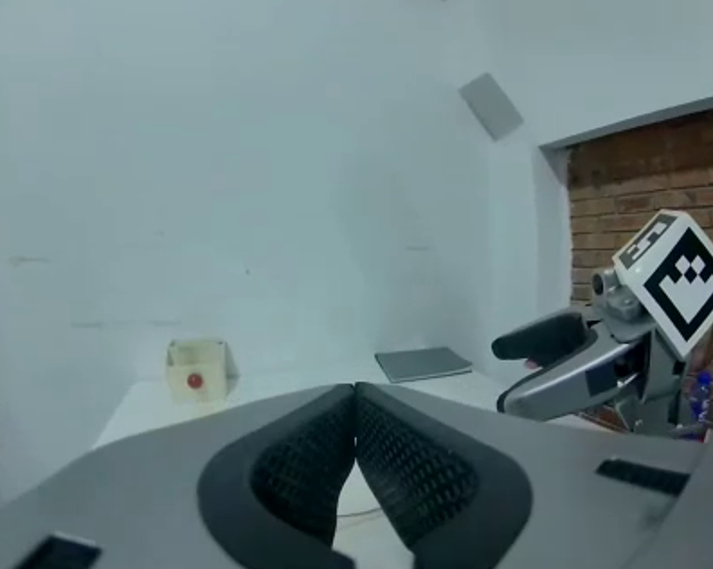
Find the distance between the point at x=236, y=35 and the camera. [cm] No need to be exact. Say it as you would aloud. fifty-four centimetres
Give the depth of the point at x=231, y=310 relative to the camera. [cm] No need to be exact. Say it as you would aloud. sixty-three centimetres
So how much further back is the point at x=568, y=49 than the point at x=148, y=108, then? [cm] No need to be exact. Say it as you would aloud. nine centimetres
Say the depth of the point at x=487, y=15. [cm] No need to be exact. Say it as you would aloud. sixty-eight centimetres
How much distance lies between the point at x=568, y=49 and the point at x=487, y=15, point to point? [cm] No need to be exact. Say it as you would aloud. thirty-four centimetres
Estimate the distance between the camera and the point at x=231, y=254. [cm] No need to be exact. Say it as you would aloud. sixty-two centimetres
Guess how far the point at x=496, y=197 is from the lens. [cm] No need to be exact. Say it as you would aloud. ninety-three centimetres
